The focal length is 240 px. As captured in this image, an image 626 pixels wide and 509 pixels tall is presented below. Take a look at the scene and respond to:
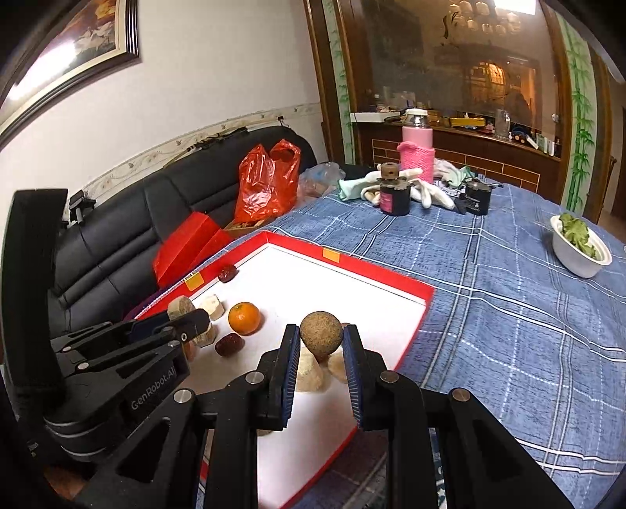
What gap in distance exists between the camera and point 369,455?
13.5cm

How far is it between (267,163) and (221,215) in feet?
1.242

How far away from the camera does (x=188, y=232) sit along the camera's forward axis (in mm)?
778

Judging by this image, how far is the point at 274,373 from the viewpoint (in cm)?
8.0

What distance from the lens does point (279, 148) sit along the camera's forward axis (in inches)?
31.60

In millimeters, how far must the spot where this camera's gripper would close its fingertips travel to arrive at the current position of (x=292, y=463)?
109

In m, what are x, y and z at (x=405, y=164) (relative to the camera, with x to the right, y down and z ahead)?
(0.187, -0.229, 0.466)

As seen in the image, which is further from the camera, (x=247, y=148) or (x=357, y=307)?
(x=247, y=148)

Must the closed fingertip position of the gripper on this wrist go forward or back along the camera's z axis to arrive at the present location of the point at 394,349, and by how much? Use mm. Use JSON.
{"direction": "forward", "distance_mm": 79}

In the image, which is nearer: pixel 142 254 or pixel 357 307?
pixel 357 307

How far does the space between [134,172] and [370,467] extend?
1.409m

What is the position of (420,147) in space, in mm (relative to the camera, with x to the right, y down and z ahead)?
(210, -253, 423)

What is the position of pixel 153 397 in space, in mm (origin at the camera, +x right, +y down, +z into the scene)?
(-67, 52, 70)

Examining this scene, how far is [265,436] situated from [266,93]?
1.738 metres

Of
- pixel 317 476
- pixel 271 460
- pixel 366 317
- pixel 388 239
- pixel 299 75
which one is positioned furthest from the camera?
pixel 299 75

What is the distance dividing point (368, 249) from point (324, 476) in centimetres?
28.7

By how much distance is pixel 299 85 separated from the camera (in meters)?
1.397

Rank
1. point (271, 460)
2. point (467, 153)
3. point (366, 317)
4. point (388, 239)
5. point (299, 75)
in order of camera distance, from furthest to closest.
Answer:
point (299, 75)
point (467, 153)
point (388, 239)
point (366, 317)
point (271, 460)

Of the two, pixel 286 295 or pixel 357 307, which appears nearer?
pixel 357 307

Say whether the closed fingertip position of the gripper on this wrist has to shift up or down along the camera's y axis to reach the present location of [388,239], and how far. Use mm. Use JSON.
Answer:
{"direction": "up", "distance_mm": 81}

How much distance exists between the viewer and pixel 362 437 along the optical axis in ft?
0.481

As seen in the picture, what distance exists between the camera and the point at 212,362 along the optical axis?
0.693 feet

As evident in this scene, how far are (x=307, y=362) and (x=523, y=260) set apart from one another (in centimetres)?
34.7

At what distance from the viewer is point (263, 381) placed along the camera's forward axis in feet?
0.244

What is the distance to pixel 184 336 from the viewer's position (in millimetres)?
138

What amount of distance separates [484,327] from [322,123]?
1.893 metres

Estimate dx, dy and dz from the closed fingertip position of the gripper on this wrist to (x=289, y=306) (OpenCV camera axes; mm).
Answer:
(-35, 5, 137)
